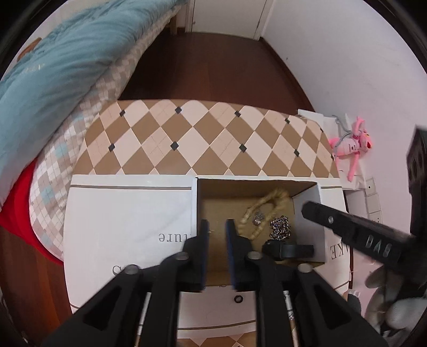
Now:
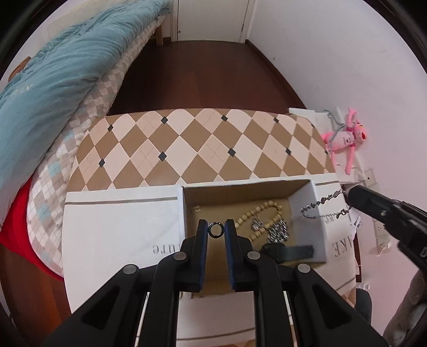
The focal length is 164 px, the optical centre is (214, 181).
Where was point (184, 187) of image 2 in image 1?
[198, 178]
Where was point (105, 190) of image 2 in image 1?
[114, 175]
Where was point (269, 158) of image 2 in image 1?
[278, 158]
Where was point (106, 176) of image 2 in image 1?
[115, 161]
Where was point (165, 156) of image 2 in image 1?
[177, 146]
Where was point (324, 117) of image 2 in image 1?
[332, 122]
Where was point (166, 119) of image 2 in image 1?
[180, 109]
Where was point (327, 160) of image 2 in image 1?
[332, 165]
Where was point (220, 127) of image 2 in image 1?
[233, 123]
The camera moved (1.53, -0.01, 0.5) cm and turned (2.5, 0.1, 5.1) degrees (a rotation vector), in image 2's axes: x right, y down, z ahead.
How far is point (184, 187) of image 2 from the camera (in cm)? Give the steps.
Same point in image 1: (198, 178)
Lens distortion: small
Corrected for the turn = (198, 178) rotated by (-2.5, -0.1, -5.1) degrees = (198, 187)
Disparity in x = 198 - 184 = 14 px
Pixels from centre = 198 - 214 = -16 px
Depth = (focal length · move right - pixels from centre · move ahead) / disparity = (164 · 1.53 - (-16) · 0.5) / 14 = (250.92 - (-8)) / 14 = 258.92 / 14 = 18.5 cm
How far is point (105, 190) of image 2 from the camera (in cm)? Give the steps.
Same point in image 1: (114, 175)
Lens distortion: too large to triangulate
Depth by eye ≈ 23.1 cm
